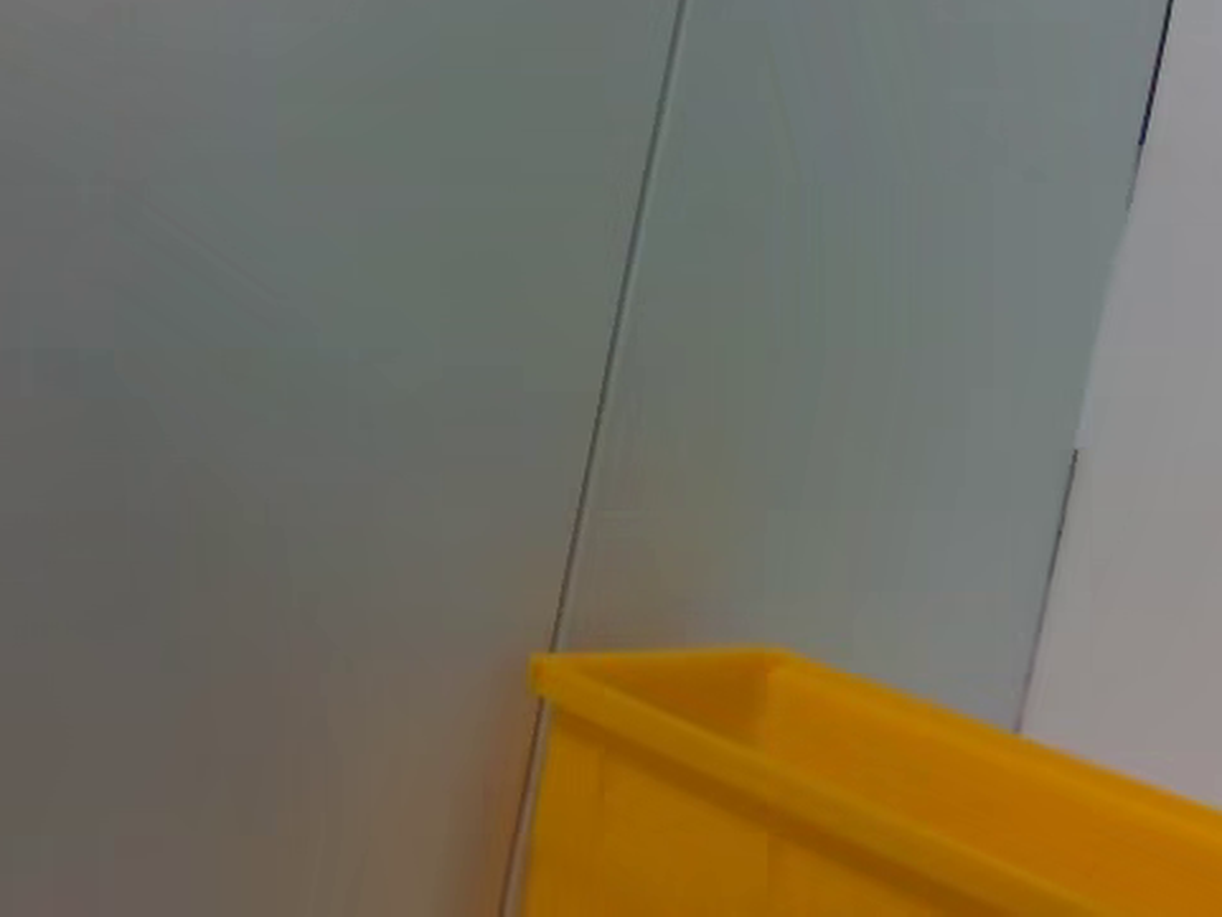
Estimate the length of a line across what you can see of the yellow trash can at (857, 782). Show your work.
Physical size ≈ 18.6 cm
Edges: (539, 782), (1134, 782)
Apparent size = 1134 - 539 = 595 px
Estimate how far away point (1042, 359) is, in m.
0.766
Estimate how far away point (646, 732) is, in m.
0.457
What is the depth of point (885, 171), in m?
0.632
